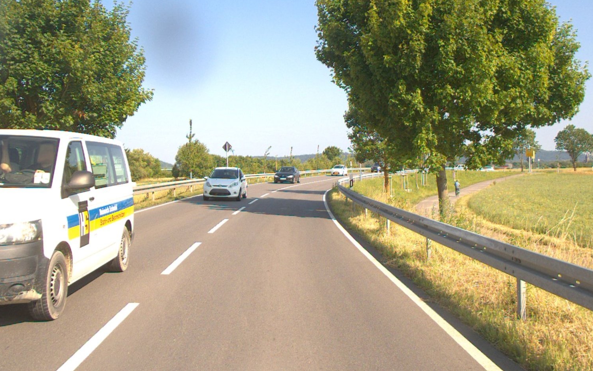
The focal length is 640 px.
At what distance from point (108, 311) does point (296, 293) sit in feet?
7.57

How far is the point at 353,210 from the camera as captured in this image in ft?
74.1

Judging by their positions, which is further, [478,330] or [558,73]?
[558,73]

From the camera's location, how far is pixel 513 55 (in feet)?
65.0

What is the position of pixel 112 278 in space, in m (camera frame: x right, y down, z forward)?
(-2.53, 1.21, 8.78)

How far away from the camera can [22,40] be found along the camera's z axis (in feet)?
67.8

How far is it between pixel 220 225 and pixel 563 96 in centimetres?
1210

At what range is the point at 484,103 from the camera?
18.3 m

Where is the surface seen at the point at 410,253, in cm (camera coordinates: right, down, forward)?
(195, 111, 1102)

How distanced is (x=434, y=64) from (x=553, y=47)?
5849 mm

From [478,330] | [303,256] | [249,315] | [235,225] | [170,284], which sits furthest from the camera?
[235,225]

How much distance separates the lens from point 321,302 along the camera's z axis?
7373mm

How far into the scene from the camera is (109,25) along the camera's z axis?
873 inches

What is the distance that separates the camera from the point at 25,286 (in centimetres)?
792

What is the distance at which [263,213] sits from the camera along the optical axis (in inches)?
860

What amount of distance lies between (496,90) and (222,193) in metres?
14.4

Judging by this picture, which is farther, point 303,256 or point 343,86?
point 343,86

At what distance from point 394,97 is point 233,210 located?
24.5 feet

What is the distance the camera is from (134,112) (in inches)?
899

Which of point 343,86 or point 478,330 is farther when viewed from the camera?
point 343,86

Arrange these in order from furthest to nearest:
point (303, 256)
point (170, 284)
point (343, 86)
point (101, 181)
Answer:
point (343, 86), point (303, 256), point (170, 284), point (101, 181)

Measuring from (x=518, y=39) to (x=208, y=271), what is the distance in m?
14.4

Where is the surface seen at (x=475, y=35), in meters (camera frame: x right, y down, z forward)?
(4.88, -3.89, 17.34)
